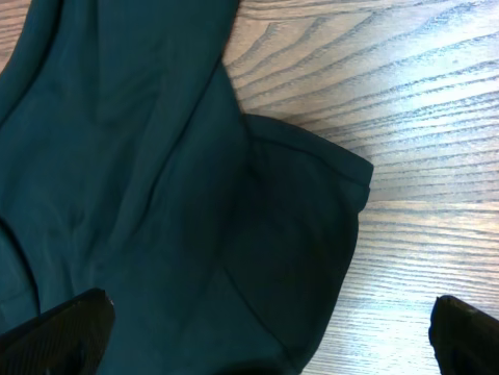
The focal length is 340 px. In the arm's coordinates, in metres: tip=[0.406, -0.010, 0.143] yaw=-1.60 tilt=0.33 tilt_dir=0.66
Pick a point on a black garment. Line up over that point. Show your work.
Black garment: at (138, 193)
Spot straight below the gripper: (315, 198)
Gap right in the picture ≈ -0.120 m
Gap up in the picture ≈ 0.001 m
Picture right, in the arm's axes = (cos(yaw), sin(yaw)) = (cos(-1.60), sin(-1.60)) = (-0.029, -1.000)
Picture up, in the arm's axes = (-sin(yaw), cos(yaw)) = (1.000, -0.029)
Move = gap right × picture right + gap up × picture up = -0.120 × (-0.029, -1.000) + 0.001 × (1.000, -0.029) = (0.004, 0.120) m
Goal = tip + move = (0.406, -0.010) + (0.004, 0.120) = (0.410, 0.110) m
Distance to move = √(0.004² + 0.120²) = 0.120 m
Lined up before the move (within 0.02 m)? 0.120 ≥ 0.02, so no
